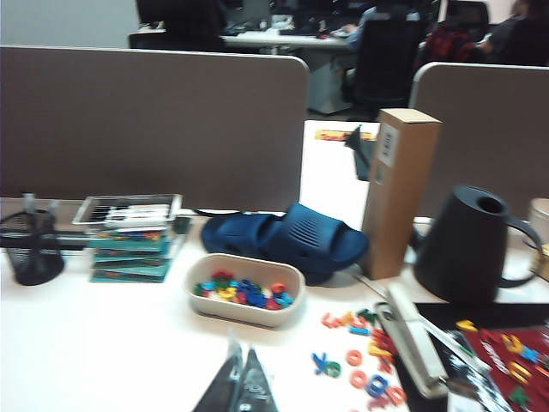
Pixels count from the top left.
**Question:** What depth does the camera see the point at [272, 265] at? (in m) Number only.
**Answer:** 0.654

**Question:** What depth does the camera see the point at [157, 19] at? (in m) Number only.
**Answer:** 1.816

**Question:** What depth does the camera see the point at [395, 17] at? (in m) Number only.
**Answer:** 2.445

